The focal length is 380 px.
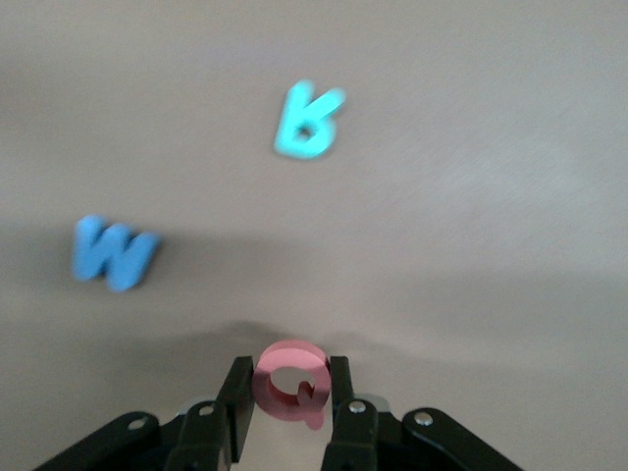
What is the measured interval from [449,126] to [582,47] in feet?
0.26

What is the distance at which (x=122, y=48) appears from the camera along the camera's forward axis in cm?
19.9

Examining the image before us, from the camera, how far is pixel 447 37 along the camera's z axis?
196mm

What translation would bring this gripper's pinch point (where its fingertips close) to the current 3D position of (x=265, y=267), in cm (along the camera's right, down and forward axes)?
(-1.6, -4.4, 3.9)

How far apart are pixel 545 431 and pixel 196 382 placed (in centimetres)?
19.1

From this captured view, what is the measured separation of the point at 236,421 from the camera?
0.12m

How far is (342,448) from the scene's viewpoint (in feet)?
0.30

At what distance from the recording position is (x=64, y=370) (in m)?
0.21

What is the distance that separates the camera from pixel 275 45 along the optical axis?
19.7 cm

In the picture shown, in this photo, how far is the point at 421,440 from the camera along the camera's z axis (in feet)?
0.33

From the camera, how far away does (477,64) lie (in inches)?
7.72

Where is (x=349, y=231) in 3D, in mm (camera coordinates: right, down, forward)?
(18, -3, 201)

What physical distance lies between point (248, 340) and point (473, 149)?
0.514ft

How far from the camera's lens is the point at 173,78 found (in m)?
0.20

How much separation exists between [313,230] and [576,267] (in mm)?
141

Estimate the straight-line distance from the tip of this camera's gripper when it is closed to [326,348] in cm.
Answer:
4.4

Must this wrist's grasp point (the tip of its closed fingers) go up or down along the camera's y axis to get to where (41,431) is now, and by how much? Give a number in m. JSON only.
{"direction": "down", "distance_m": 0.048}

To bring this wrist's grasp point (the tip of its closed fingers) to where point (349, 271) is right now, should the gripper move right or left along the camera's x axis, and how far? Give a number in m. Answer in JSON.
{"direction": "right", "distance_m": 0.029}

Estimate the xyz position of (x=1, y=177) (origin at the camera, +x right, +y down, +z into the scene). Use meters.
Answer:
(-0.170, -0.032, 0.203)

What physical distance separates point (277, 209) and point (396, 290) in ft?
0.25

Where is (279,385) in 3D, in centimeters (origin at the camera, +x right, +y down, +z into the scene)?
(-2.0, 8.0, 20.5)

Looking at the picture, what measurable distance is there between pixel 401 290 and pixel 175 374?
0.13 m
